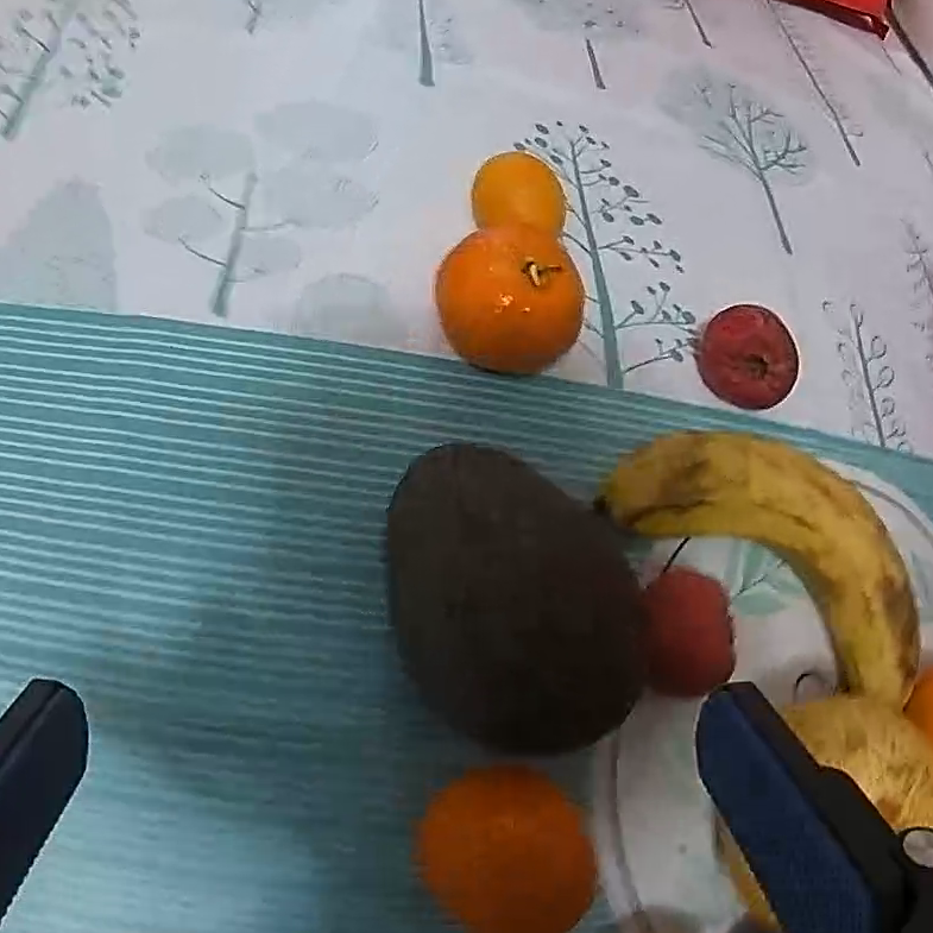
<question>A vertical line starts at the photo's centre and slides sideways. To reach a side edge without ever crossing the banana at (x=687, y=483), which way should it slide, right or left?</question>
<answer>Left</answer>
<question>Suppose I rotate this shot 90° counterclockwise to make it portrait. Will the dark avocado sit higher or lower in the frame than the banana?</question>
<answer>Lower</answer>
